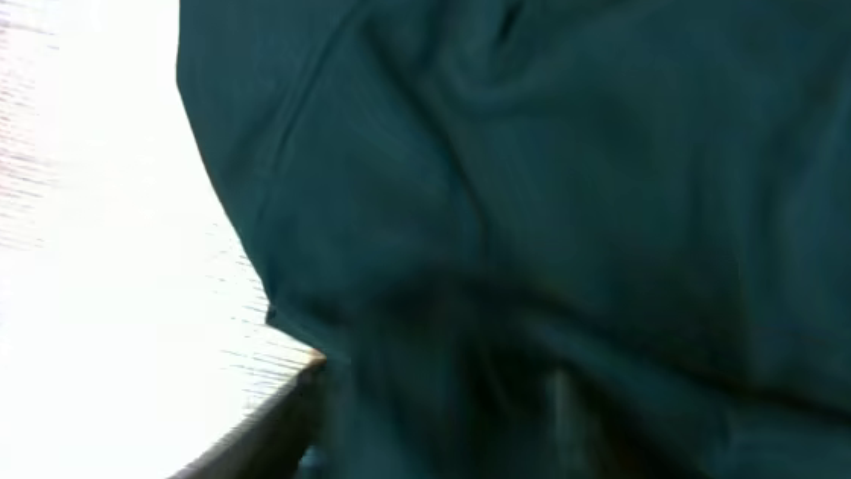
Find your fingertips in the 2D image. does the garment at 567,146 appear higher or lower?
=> Higher
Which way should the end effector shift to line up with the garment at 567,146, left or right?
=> Right
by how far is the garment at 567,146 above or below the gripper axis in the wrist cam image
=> 11mm up
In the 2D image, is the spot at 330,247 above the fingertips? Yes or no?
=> Yes
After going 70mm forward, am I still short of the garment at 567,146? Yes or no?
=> Yes
